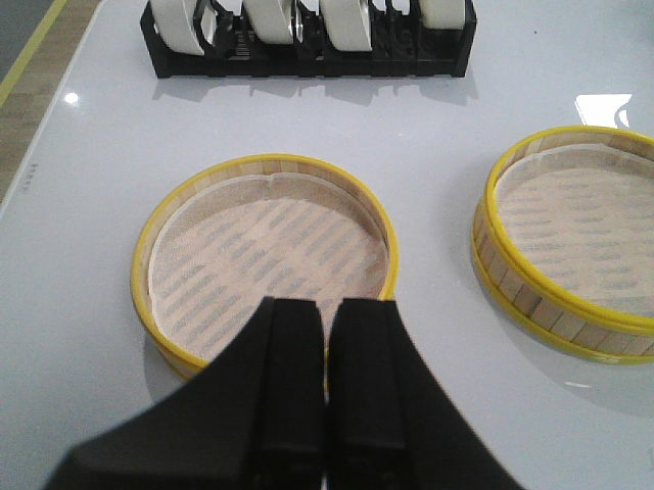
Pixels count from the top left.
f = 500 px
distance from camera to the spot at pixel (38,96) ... 184.2 centimeters
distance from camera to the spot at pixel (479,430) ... 38.9 centimeters
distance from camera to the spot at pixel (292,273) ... 45.0 centimeters
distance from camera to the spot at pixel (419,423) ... 7.6 centimeters
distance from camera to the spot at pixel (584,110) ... 60.5 centimeters
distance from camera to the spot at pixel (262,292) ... 43.9 centimeters
